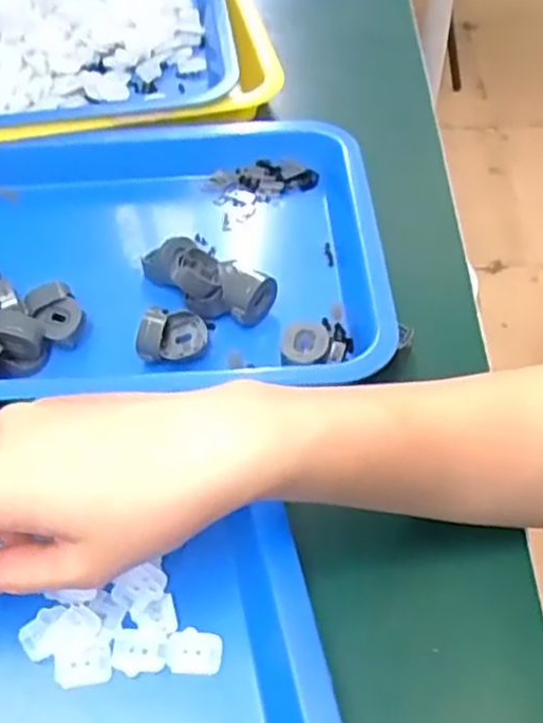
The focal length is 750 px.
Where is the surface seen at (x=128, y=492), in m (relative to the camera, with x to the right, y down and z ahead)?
(-0.046, 0.042, 0.238)

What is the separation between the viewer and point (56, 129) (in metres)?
0.508

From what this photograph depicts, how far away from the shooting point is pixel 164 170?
0.509 metres

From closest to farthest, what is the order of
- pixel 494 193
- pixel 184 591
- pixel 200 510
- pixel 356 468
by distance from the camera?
pixel 200 510 < pixel 356 468 < pixel 184 591 < pixel 494 193

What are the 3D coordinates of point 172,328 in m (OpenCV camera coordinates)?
(-0.052, -0.017, 0.399)

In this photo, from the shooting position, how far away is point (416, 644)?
12.11 inches

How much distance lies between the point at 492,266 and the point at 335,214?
114.0 cm

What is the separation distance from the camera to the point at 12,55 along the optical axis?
1.956ft

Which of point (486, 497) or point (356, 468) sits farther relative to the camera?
point (486, 497)

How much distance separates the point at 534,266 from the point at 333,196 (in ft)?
3.788

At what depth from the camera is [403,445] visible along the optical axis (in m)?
0.279

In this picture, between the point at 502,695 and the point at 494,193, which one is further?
the point at 494,193

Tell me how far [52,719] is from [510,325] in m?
1.287

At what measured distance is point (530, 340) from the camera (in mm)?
1418

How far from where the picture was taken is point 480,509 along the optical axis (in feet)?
1.020

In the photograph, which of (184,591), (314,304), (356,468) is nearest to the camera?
(356,468)

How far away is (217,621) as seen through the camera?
0.978ft

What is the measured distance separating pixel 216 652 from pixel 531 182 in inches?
64.85

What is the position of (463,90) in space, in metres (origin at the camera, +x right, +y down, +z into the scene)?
(0.500, -0.707, 2.030)

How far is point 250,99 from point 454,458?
1.116 ft

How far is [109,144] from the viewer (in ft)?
1.665

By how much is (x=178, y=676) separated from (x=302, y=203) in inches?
12.24

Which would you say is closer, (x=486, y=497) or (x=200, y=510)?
(x=200, y=510)
